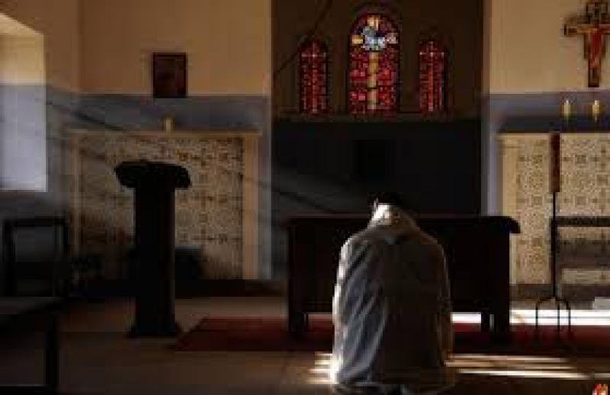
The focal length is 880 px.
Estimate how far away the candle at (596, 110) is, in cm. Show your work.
Edge pixels: (596, 99), (596, 121)
True size: about 29.4 cm
Apparent size = 121 - 99 = 22 px
Distance from the camera = focal length * true size / apparent size = 880 * 29.4 / 22 = 1176.0 cm
